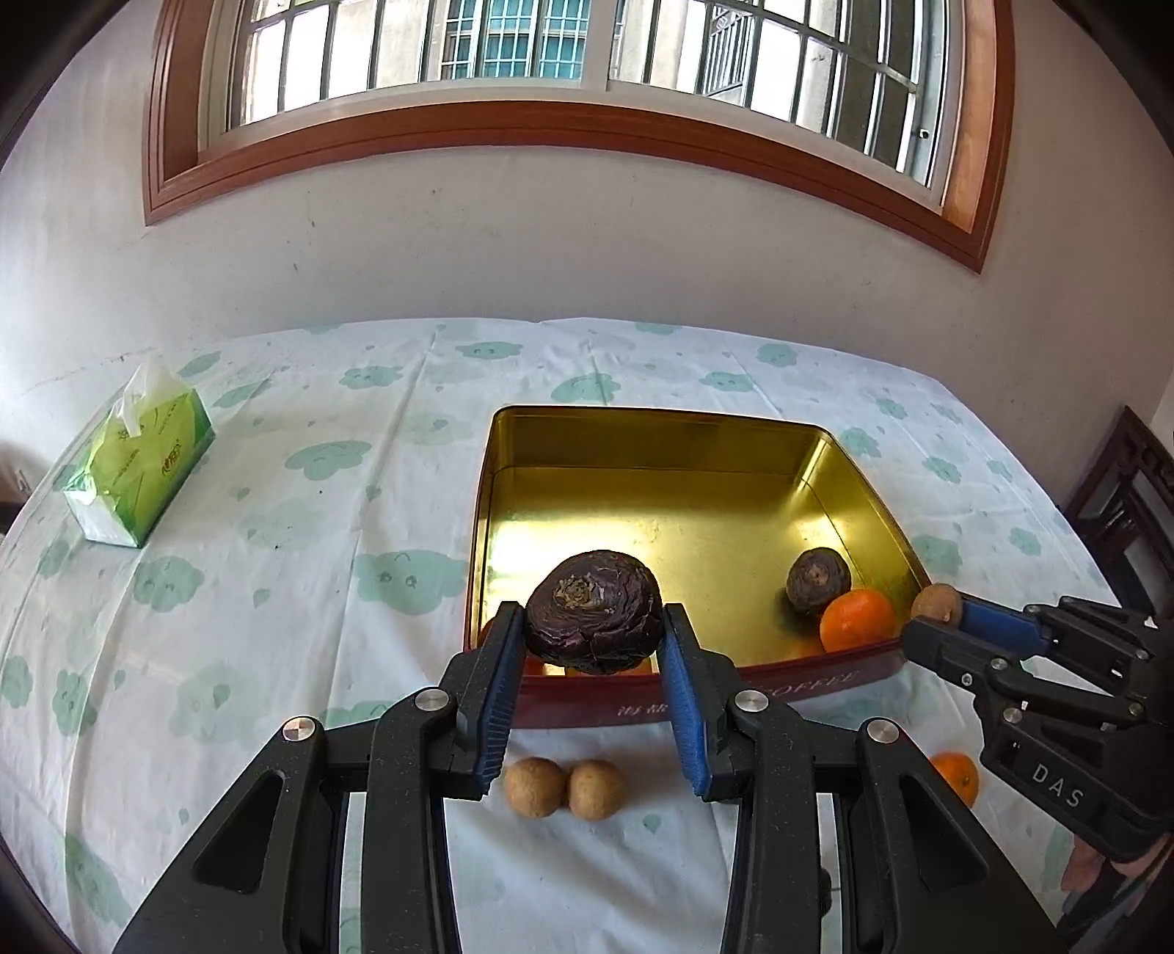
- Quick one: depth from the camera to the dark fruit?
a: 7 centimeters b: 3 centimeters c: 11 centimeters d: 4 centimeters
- c
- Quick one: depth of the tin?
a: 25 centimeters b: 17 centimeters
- a
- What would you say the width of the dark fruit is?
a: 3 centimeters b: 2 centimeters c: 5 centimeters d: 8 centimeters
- a
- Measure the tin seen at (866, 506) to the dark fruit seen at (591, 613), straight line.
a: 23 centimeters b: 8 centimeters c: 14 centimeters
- a
